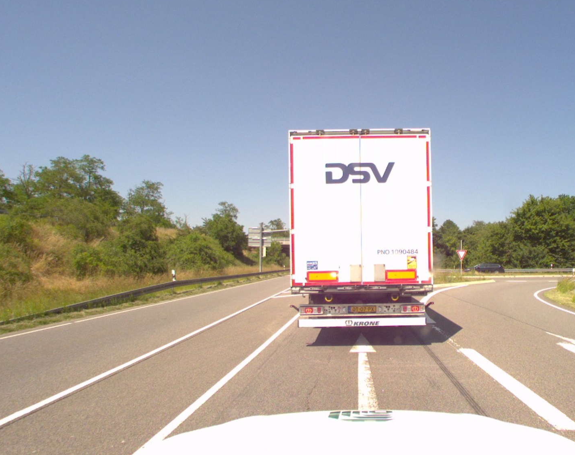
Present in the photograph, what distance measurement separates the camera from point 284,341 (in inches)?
306

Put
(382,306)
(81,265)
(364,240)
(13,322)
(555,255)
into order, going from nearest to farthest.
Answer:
(364,240) < (382,306) < (13,322) < (81,265) < (555,255)

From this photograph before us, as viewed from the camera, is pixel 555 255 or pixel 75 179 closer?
pixel 555 255

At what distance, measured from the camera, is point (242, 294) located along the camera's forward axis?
2111 cm

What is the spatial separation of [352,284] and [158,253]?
26205mm

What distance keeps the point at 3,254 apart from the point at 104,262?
5.70 meters

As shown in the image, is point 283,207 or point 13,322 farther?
point 13,322

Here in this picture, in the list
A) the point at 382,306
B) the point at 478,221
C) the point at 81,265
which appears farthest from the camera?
the point at 478,221

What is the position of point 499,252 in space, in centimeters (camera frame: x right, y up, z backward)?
(2974, -339, -5031)

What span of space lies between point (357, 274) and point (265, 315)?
17.9 ft

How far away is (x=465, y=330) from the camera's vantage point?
810cm

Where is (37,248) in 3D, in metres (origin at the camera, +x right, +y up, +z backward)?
(-13.97, -1.38, -25.47)

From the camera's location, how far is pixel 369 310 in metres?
7.18

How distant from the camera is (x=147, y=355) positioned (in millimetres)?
7110

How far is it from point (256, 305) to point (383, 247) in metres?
8.44

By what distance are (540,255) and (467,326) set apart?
45.9 metres

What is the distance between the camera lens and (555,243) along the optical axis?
1764 inches

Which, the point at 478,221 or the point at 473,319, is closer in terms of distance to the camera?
the point at 473,319

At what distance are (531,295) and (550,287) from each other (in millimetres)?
7892

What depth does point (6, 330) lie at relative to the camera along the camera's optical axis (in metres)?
10.5

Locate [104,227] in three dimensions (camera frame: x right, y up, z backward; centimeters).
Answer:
(-1402, -18, -3433)

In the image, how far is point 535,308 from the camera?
11924mm

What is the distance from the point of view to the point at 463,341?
22.5 feet
